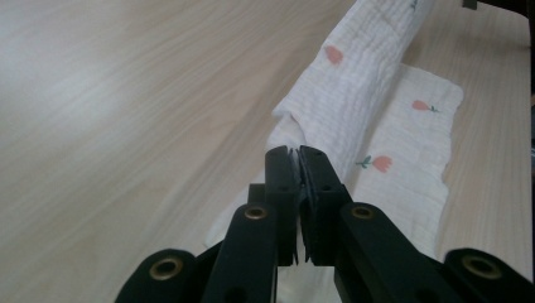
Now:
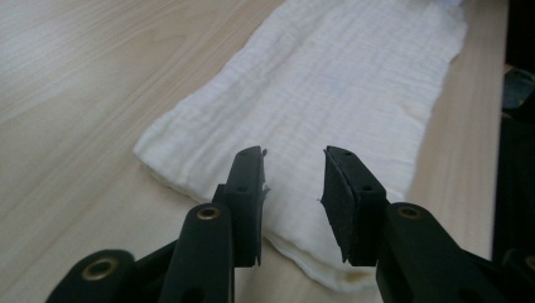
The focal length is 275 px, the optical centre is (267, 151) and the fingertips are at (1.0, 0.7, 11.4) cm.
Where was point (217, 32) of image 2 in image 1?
[263, 116]
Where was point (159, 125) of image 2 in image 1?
[223, 217]
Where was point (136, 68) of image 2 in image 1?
[198, 156]
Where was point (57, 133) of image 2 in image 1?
[139, 221]
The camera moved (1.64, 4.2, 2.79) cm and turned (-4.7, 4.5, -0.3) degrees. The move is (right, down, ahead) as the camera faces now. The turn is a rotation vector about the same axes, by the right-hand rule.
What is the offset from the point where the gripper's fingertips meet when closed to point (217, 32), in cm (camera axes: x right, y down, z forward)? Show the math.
Same point in image 1: (263, 116)
Lens distortion: small
Without the rotation = (263, 116) rotated by (4.7, -4.5, 0.3) degrees = (241, 92)
Parallax in y = 92 − 32 = 60 px
Pixels from centre = 92 − 151 = -59 px
Depth = (focal length × move down − pixels from centre × move ahead) ÷ parallax = (275 × 4.2 − (-59) × 2.79) ÷ 60 = (1155 − (-164.61)) ÷ 60 = 1319.61 ÷ 60 = 22.0 cm
Right of the camera = (x − centre x) × depth ÷ focal length = (217 − 267) × 22.0 ÷ 275 = -4.0 cm
Down from the camera = (y − centre y) × depth ÷ focal length = (32 − 151) × 22.0 ÷ 275 = -9.5 cm
From the fingertips = (right, down, depth) − fingertips = (-4.0, -9.5, 22.0) − (1.0, 0.7, 11.4) = (-5.0, -10.2, 10.6) cm
Would closing now pinch that exact spot? no
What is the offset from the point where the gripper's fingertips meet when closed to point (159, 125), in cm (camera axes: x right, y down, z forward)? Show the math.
Same point in image 1: (223, 217)
Lens distortion: small
Without the rotation = (223, 217) rotated by (4.7, -4.5, 0.3) degrees = (201, 194)
Parallax in y = 194 − 125 = 69 px
Pixels from centre = 194 − 151 = 43 px
Depth = (focal length × move down − pixels from centre × move ahead) ÷ parallax = (275 × 4.2 − 43 × 2.79) ÷ 69 = (1155 − 119.97) ÷ 69 = 1035.03 ÷ 69 = 15.0 cm
Right of the camera = (x − centre x) × depth ÷ focal length = (159 − 267) × 15.0 ÷ 275 = -5.9 cm
Down from the camera = (y − centre y) × depth ÷ focal length = (125 − 151) × 15.0 ÷ 275 = -1.4 cm
From the fingertips = (right, down, depth) − fingertips = (-5.9, -1.4, 15.0) − (1.0, 0.7, 11.4) = (-6.9, -2.1, 3.6) cm
Would closing now pinch that exact spot? no
